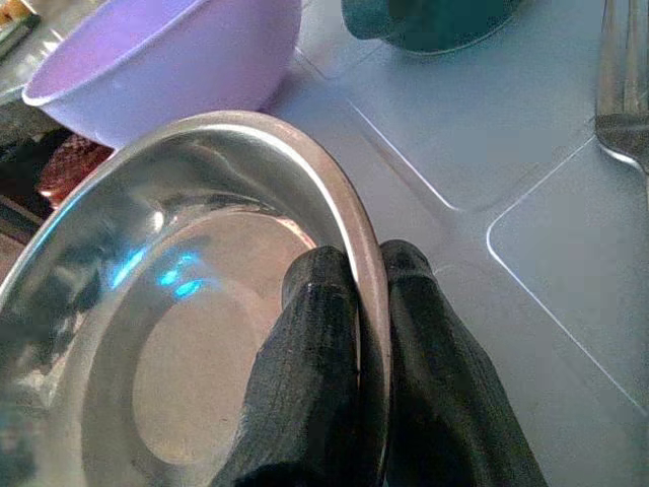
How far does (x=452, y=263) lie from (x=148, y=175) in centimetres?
11.0

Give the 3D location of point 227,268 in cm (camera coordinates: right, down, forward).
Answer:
(-3.2, 1.1, 14.0)

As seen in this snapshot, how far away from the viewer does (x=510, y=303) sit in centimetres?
9.2

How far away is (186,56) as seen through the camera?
134 mm

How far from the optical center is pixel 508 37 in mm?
146

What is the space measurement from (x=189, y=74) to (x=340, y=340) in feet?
0.36

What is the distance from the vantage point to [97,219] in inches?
6.25

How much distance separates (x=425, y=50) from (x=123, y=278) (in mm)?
145

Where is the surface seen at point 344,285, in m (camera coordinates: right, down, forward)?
(0.004, 0.009, 0.073)

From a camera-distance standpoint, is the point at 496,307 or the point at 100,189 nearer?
the point at 496,307

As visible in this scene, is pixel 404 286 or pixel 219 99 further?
pixel 219 99

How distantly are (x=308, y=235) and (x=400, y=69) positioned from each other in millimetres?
85

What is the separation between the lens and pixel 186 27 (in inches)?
5.17

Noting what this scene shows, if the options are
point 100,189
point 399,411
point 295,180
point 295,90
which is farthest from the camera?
point 295,90

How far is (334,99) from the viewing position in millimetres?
169

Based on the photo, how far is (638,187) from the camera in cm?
9.7

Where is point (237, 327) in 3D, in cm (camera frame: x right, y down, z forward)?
(-2.7, 2.9, 12.9)

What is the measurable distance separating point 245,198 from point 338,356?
9.1 centimetres

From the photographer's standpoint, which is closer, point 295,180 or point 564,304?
point 564,304

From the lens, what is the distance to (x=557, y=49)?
5.20 inches

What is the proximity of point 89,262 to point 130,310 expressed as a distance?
28mm

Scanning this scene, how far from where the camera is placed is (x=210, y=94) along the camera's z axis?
140 mm

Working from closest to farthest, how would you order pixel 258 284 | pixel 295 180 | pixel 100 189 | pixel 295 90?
pixel 295 180 < pixel 258 284 < pixel 100 189 < pixel 295 90
